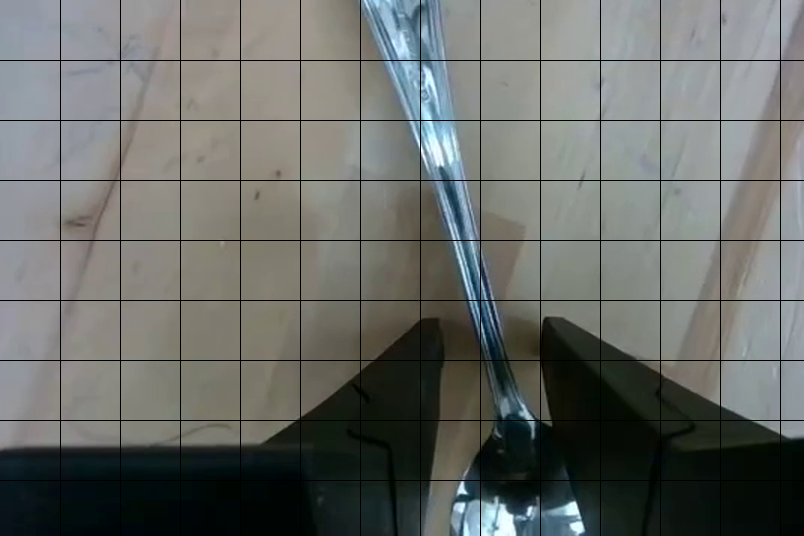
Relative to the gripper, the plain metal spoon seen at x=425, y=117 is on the left.
